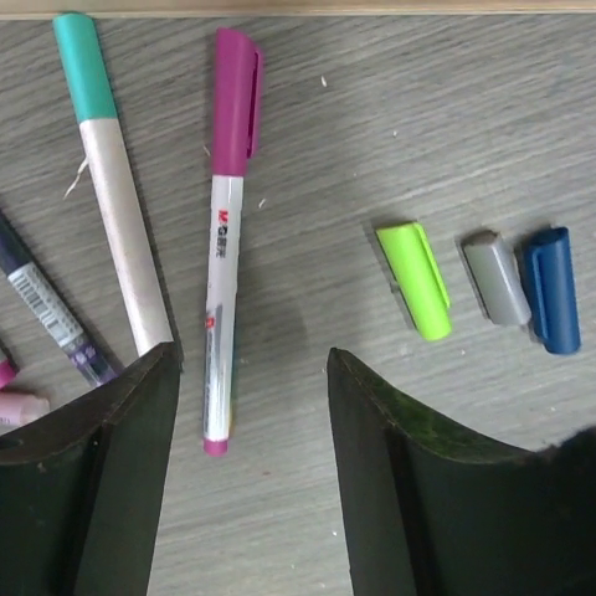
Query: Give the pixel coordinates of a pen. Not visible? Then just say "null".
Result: (222, 312)
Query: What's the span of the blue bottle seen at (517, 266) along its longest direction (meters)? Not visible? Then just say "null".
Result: null
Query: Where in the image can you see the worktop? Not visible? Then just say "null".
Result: (420, 124)
